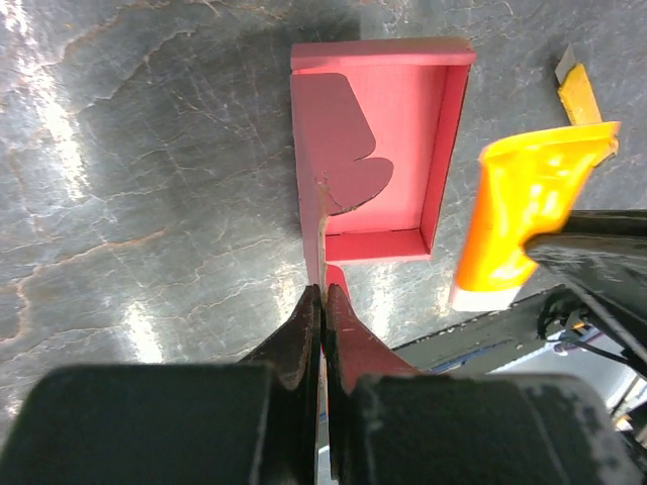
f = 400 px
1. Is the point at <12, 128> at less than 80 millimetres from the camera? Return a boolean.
False
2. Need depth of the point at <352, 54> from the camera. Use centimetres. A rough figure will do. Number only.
17
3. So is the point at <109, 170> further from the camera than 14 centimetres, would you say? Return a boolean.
True
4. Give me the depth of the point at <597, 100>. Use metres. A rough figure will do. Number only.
0.32
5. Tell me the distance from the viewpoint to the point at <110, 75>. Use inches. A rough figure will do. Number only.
7
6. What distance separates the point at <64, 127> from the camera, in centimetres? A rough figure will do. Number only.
18
